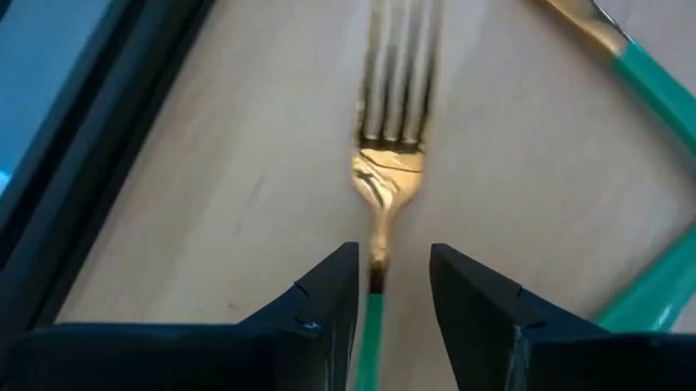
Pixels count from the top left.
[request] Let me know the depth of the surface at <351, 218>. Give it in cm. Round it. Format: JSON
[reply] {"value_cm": 12}
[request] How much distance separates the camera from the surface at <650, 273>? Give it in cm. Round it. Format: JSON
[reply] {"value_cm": 11}
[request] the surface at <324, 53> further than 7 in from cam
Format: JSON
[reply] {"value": false}
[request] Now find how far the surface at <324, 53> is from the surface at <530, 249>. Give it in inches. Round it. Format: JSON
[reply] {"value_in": 4}
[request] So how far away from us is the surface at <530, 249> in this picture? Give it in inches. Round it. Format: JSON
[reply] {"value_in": 5}
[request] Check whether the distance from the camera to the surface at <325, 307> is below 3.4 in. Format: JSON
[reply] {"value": true}
